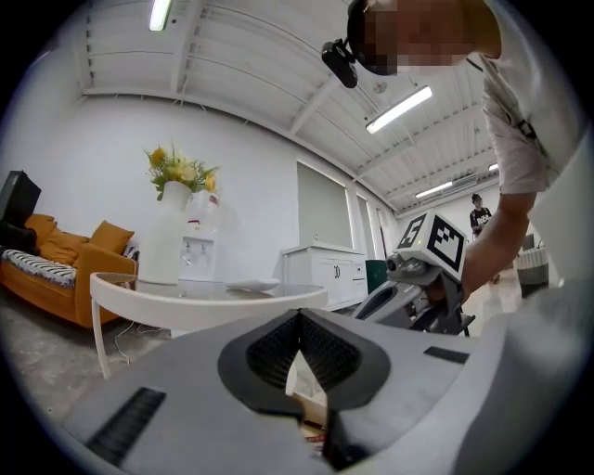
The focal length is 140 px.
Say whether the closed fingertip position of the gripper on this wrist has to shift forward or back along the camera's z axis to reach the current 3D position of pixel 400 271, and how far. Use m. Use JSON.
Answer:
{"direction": "forward", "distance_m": 0.047}

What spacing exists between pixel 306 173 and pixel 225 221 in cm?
178.5

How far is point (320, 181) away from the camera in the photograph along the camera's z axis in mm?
2667

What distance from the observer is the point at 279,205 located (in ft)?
5.98

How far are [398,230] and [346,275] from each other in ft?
15.25

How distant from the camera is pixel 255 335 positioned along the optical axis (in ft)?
0.22

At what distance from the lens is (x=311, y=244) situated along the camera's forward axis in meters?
1.26

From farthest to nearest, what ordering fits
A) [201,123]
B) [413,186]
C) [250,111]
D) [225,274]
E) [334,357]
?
[413,186]
[250,111]
[201,123]
[225,274]
[334,357]

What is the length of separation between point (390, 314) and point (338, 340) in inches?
3.57

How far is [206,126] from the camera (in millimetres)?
1429

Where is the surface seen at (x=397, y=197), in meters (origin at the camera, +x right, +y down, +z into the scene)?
(3.238, -1.297, 3.859)

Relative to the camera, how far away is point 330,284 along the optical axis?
1.31m

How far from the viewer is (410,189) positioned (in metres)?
3.45

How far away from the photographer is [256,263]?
4.717 ft

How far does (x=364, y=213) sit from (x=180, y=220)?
3941 millimetres

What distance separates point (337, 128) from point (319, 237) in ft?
6.68

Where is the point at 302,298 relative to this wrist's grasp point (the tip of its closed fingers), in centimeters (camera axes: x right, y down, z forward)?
(-0.2, 2.9, 6.8)

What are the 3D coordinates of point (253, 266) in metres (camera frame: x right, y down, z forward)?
(-0.454, 0.310, 1.409)

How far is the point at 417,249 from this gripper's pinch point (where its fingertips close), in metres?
0.12

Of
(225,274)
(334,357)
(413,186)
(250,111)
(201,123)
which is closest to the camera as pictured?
(334,357)

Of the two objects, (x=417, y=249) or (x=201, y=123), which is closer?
(x=417, y=249)

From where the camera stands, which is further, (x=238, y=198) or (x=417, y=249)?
(x=238, y=198)

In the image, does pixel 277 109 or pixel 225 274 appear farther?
pixel 277 109

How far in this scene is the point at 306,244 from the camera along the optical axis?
130.6cm

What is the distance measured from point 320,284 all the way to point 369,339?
4.134 ft

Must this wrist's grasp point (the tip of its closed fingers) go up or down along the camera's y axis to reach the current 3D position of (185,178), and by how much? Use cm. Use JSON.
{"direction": "up", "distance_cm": 20.0}

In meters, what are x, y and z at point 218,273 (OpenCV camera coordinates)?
(-0.737, 0.339, 1.189)
